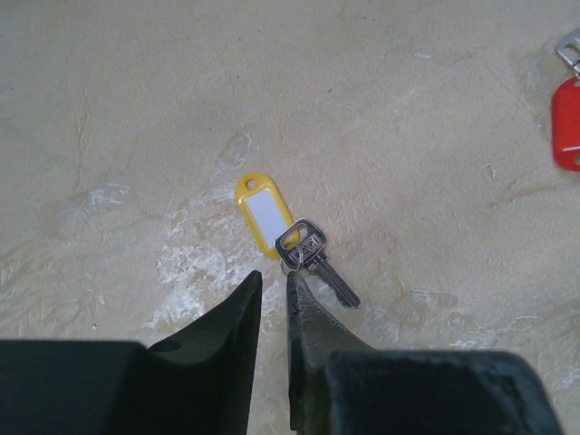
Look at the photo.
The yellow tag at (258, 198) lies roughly 0.055 metres from the fingertips.
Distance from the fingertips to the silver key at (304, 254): 0.037 metres.
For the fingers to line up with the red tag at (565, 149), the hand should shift 0.142 metres to the right.
